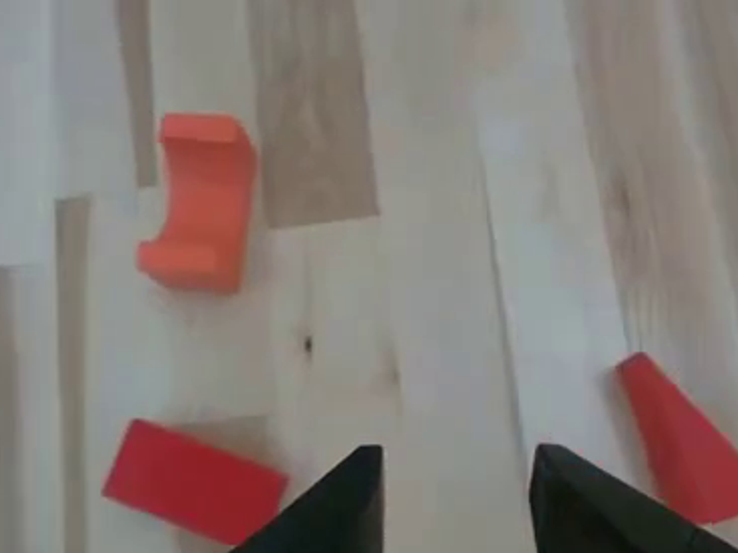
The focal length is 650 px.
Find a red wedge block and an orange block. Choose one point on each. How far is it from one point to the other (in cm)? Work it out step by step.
Red wedge block: pixel (714, 489), depth ≈ 21.4 cm
Orange block: pixel (192, 258), depth ≈ 22.8 cm
Difference in the image plane ≈ 19.4 cm
Depth difference = 22.8 − 21.4 = 1.4 cm
Distance = √(difference in the image plane² + depth difference²) = √(19.4² + 1.4²) = 19.5 cm
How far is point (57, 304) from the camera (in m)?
0.258
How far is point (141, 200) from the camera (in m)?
0.264
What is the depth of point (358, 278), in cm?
25.3
